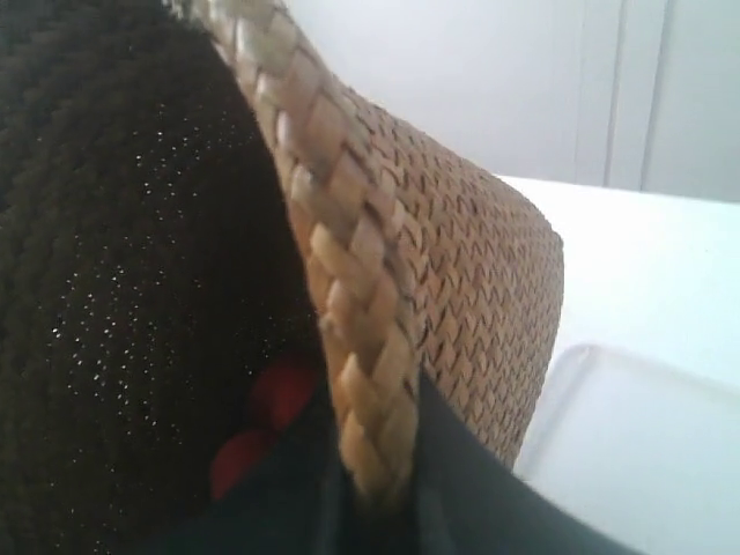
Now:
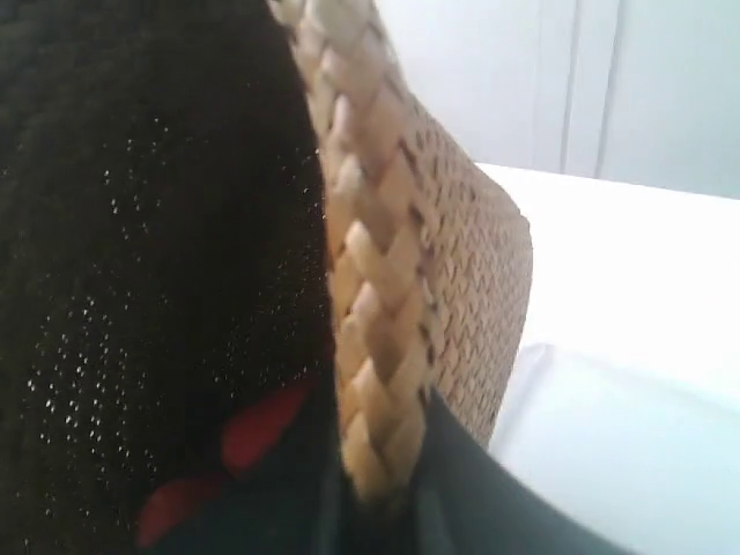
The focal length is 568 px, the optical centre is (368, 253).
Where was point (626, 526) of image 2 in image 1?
[668, 522]
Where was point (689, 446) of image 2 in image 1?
[732, 449]
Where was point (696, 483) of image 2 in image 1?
[739, 484]
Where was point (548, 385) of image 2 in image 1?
[591, 387]
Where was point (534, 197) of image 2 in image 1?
[578, 209]
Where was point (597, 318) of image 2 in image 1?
[640, 325]
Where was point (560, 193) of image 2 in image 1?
[603, 206]
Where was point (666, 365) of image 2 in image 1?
[710, 372]
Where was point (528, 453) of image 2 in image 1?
[571, 451]
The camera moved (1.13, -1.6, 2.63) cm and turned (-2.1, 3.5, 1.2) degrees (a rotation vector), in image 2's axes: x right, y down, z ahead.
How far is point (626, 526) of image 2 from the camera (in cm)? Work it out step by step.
Match in image 1: (668, 522)
Lens distortion: small
With the camera's turn undone = (668, 522) rotated by (2.1, -3.5, -1.2) degrees = (626, 484)
Shift in y = 484 − 526 = -42 px
Pixels from centre = 484 − 253 = 231 px
Depth = (focal length × move down − pixels from centre × move ahead) / shift = (568 × (-1.6) − 231 × 2.63) / (-42) = (-908.8 − 607.53) / (-42) = -1516.33 / (-42) = 36.1 cm
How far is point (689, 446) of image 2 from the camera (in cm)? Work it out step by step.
Match in image 1: (732, 449)
Lens distortion: small
With the camera's turn undone = (732, 449) rotated by (2.1, -3.5, -1.2) degrees = (685, 413)
Shift in y = 413 − 446 = -33 px
Pixels from centre = 413 − 253 = 160 px
Depth = (focal length × move down − pixels from centre × move ahead) / shift = (568 × (-1.6) − 160 × 2.63) / (-33) = (-908.8 − 420.8) / (-33) = -1329.6 / (-33) = 40.3 cm
